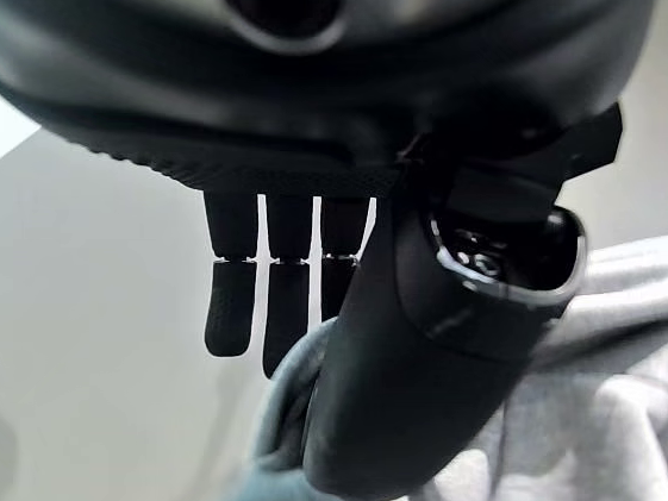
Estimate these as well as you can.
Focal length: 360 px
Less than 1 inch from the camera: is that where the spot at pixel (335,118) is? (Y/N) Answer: N.
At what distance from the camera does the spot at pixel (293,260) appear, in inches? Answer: 6.2
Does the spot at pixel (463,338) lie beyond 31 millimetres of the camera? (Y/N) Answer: Y.
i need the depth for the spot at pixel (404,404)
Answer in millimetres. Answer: 73
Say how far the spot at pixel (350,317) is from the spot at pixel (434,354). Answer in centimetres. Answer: 2.0
